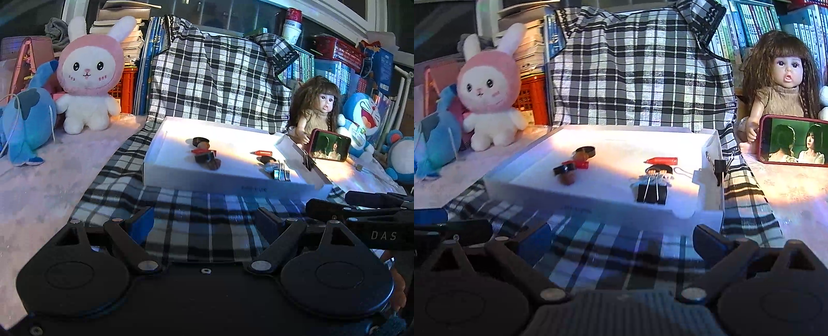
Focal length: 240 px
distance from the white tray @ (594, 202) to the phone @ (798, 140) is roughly thirty-three centimetres
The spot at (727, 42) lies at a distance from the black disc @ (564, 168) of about forty-six centimetres.
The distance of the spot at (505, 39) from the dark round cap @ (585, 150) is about thirty-four centimetres.
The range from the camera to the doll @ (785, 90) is thirty-five centimetres.
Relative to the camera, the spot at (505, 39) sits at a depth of forty-five centimetres.
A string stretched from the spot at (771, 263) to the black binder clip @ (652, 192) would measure twenty centimetres.
